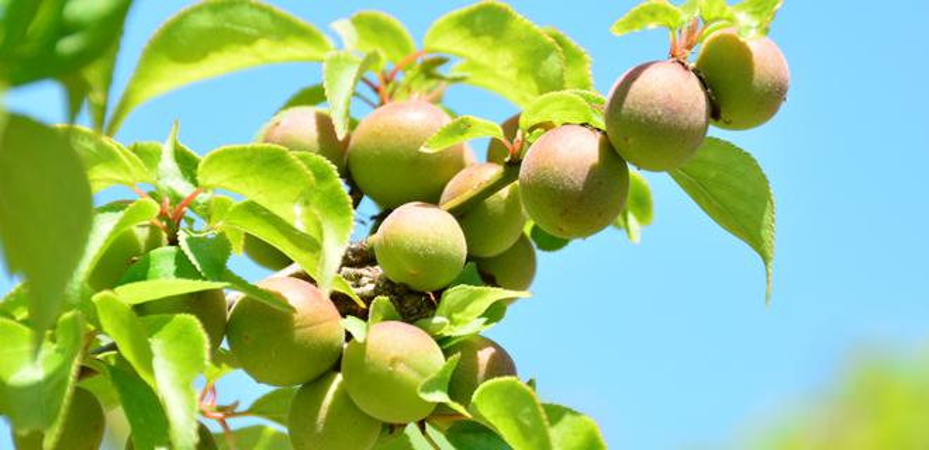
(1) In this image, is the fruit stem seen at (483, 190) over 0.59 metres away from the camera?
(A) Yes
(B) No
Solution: (B) No
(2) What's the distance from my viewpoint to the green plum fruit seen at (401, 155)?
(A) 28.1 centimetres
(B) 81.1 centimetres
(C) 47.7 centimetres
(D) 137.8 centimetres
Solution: (A) 28.1 centimetres
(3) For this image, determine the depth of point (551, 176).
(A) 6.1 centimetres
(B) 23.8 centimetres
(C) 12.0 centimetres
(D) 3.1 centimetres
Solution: (B) 23.8 centimetres
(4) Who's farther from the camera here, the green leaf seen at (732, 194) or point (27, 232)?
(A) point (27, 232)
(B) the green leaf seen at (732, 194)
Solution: (B) the green leaf seen at (732, 194)
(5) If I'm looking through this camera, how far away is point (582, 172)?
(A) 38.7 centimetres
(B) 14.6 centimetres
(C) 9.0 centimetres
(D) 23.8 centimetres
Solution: (D) 23.8 centimetres
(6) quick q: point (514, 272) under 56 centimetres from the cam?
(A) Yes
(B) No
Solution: (A) Yes
